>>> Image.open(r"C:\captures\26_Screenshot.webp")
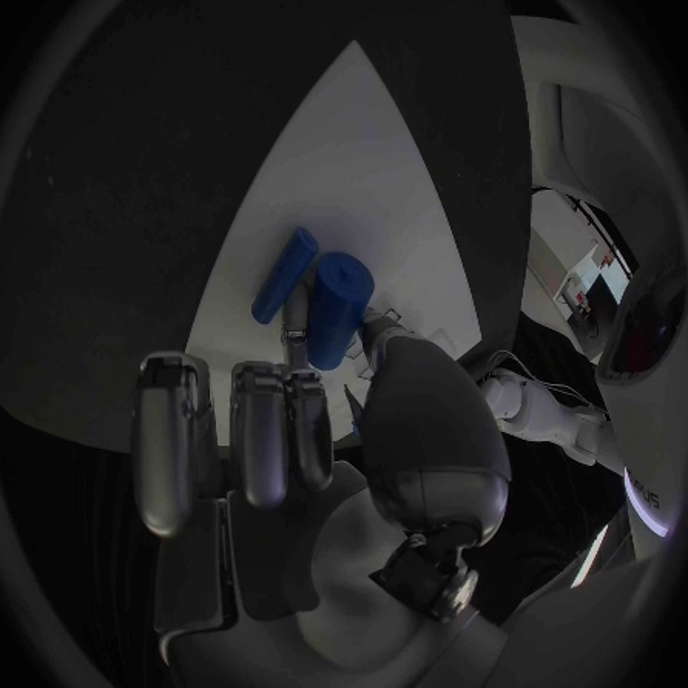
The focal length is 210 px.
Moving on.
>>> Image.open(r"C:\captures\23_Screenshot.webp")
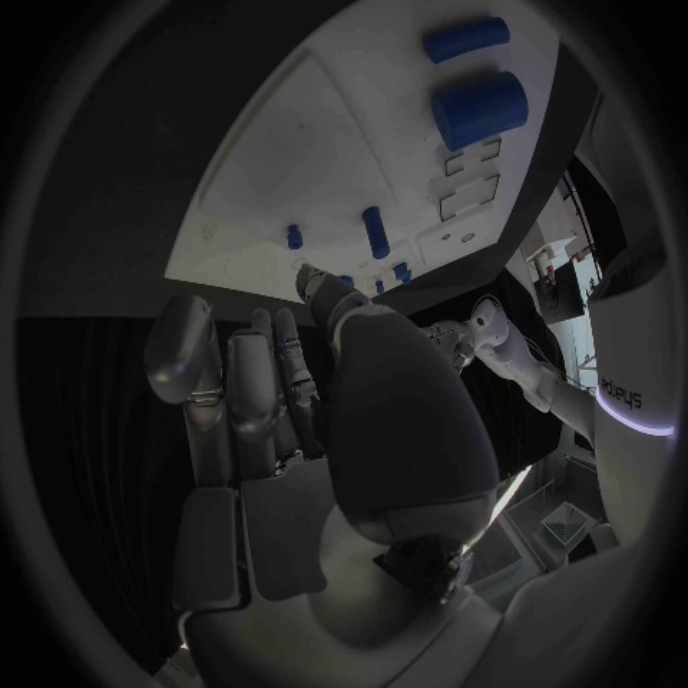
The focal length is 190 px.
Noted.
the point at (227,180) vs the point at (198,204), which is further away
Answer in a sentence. The point at (198,204) is further.
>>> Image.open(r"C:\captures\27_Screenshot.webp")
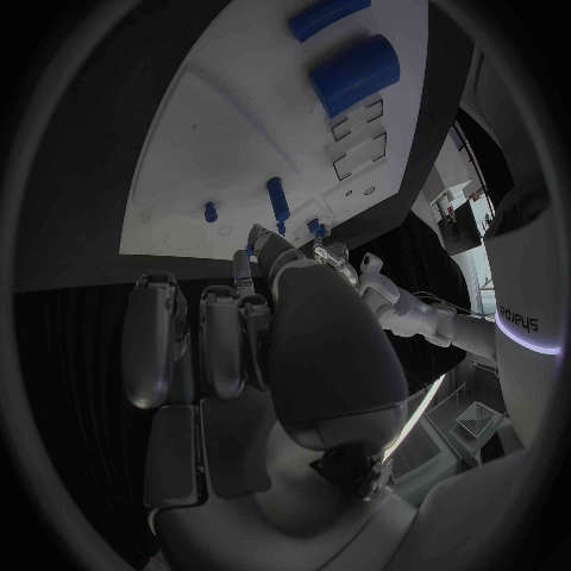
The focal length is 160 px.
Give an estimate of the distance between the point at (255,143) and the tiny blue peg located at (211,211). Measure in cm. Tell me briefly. Around 7.1 cm.
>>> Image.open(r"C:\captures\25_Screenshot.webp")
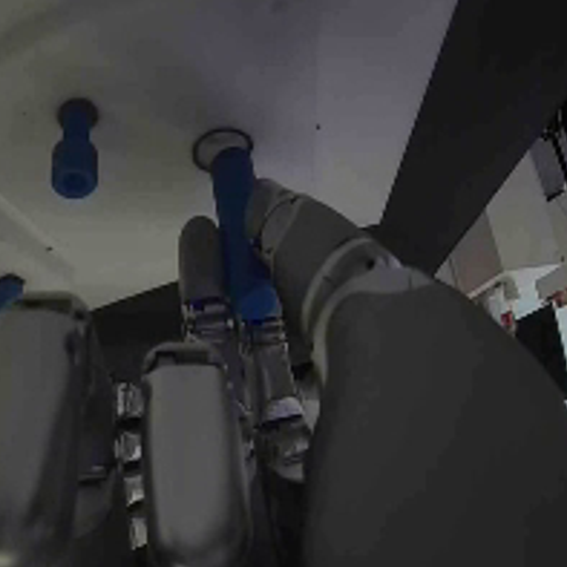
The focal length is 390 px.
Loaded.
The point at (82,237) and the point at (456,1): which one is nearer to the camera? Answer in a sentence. I'd say the point at (456,1).
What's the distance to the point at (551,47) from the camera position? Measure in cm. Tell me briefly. Maybe 13.4 cm.
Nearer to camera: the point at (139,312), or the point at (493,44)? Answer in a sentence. That would be the point at (493,44).
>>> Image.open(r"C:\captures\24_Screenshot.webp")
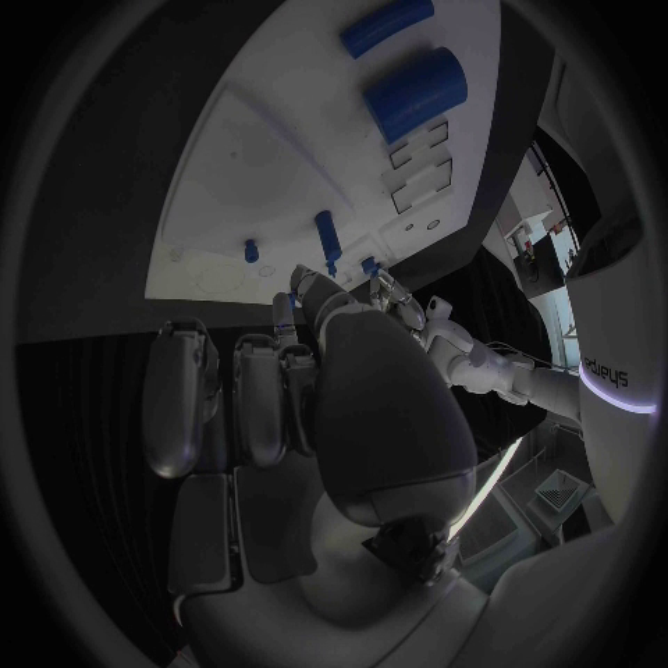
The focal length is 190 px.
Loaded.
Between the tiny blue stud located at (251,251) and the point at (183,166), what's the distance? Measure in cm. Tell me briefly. Close to 8.2 cm.
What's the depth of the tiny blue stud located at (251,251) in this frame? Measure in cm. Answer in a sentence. I'd estimate 15.3 cm.
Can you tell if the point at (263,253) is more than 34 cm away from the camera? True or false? false
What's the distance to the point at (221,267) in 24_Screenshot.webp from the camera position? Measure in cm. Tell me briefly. Looks like 19.0 cm.
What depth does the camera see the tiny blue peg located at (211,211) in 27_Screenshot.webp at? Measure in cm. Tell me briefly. Roughly 14.8 cm.
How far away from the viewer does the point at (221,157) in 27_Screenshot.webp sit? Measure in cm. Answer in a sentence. That's 10.9 cm.
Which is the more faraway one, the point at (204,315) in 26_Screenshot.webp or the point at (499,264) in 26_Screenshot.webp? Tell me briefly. the point at (499,264) in 26_Screenshot.webp
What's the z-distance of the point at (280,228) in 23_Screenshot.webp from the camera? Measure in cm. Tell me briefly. Looks like 14.9 cm.
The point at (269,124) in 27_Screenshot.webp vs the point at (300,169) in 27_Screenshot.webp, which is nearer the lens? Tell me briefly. Closer: the point at (269,124) in 27_Screenshot.webp
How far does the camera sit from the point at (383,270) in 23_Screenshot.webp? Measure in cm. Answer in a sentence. I'd estimate 30.7 cm.
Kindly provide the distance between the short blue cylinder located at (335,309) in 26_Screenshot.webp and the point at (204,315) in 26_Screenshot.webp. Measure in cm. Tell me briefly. 8.5 cm or so.
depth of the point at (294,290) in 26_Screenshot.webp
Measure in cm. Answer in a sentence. I'd say 12.2 cm.
